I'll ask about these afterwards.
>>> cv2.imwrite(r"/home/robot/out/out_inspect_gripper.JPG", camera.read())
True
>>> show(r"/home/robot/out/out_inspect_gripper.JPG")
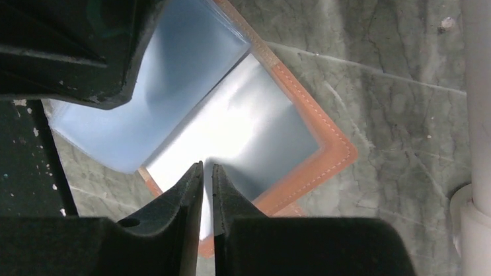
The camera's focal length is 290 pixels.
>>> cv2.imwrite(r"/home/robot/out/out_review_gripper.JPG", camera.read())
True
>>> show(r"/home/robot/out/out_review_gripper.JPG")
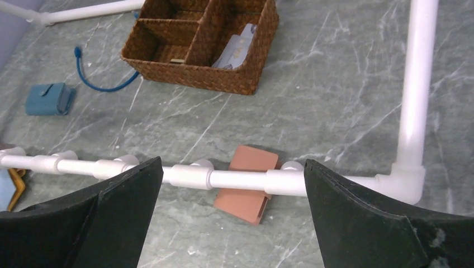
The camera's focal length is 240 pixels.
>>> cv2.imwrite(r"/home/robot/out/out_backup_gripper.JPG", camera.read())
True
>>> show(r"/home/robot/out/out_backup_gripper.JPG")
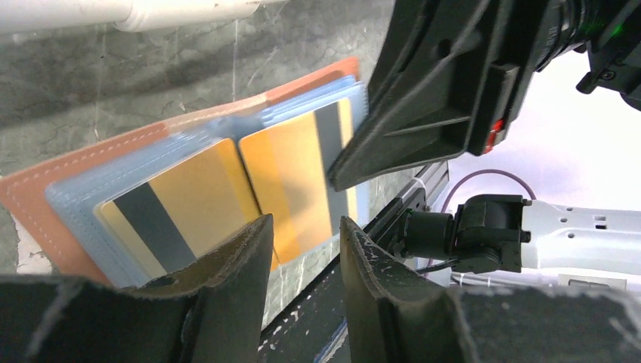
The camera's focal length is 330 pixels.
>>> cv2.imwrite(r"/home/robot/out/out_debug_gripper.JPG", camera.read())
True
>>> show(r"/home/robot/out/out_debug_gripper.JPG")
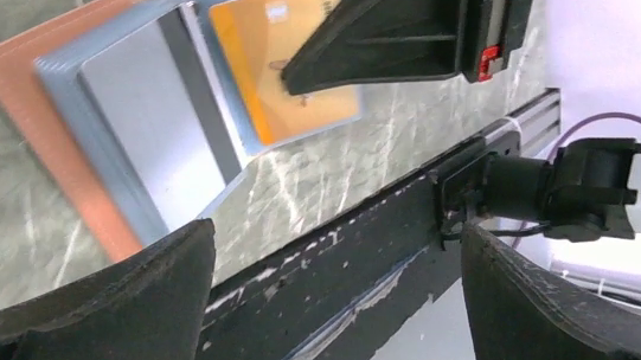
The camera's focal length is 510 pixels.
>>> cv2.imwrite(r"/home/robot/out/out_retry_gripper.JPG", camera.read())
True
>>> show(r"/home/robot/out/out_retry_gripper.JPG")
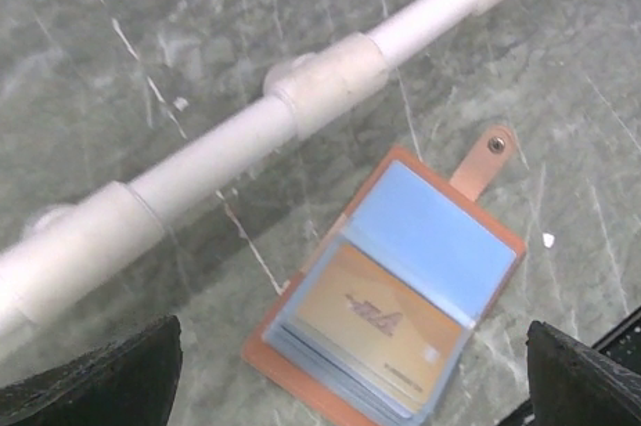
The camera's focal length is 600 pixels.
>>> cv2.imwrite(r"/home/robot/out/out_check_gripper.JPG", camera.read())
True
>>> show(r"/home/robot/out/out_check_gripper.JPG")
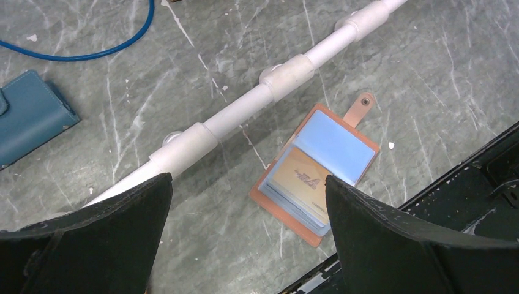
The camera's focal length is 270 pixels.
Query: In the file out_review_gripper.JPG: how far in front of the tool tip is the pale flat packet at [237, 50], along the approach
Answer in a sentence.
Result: That'd be 34.9 cm.
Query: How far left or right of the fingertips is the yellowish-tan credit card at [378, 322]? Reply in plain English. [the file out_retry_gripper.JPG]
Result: For the yellowish-tan credit card at [378, 322]: 0.6 cm to the right.
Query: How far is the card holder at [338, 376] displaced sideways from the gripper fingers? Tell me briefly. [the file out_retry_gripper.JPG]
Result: Close to 1.4 cm to the left.
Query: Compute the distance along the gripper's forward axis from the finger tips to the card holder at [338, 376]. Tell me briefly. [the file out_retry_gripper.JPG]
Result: Roughly 6.9 cm ahead of the tips.
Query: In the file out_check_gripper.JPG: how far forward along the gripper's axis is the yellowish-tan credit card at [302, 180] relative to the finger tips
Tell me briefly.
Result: 9.2 cm.
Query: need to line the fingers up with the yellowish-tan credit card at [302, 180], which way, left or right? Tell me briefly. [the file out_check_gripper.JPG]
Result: Right for the yellowish-tan credit card at [302, 180].
